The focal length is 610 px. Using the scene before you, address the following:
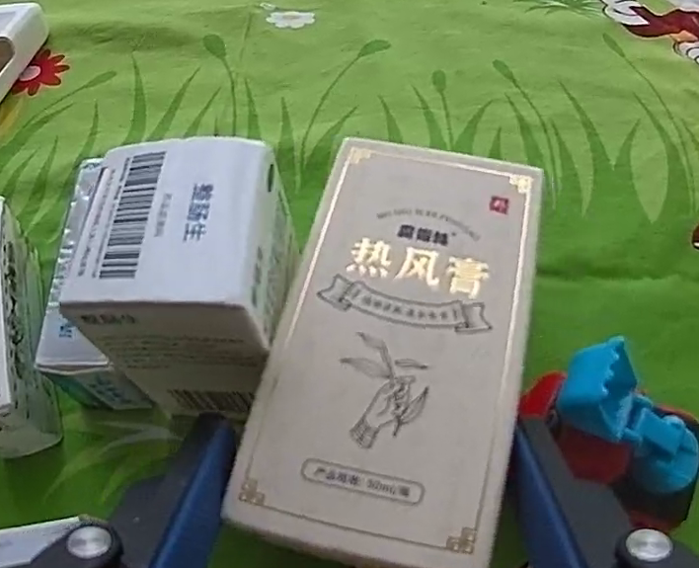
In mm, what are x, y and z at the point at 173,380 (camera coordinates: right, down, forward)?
(-42, 23, 141)

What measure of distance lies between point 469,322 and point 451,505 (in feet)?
0.122

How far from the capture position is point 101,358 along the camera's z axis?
0.143 m

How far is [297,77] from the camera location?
0.760ft

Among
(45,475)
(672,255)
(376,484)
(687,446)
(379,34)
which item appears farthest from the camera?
(379,34)

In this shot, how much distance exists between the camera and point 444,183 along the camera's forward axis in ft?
0.454

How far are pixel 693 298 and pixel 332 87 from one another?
0.154 m

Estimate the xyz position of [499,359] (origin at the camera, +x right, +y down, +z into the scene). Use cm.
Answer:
(3.0, 1.5, 11.8)

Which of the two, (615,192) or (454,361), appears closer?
(454,361)

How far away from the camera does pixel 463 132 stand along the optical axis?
0.215 metres

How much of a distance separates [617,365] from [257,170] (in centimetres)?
8.7

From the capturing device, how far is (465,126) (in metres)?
0.217

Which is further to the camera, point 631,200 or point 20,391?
point 631,200

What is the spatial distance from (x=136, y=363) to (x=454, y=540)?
0.258 feet

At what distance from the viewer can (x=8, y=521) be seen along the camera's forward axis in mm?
152

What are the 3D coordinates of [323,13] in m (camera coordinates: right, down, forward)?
(-0.012, -0.121, 0.254)

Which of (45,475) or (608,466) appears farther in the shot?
(45,475)

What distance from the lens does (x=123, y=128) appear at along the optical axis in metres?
0.224

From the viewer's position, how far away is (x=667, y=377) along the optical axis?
6.52 inches

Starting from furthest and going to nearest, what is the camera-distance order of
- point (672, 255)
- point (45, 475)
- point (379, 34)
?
point (379, 34) → point (672, 255) → point (45, 475)

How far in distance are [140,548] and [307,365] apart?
5.2cm

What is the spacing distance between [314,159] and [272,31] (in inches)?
3.18

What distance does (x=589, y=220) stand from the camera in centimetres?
19.4
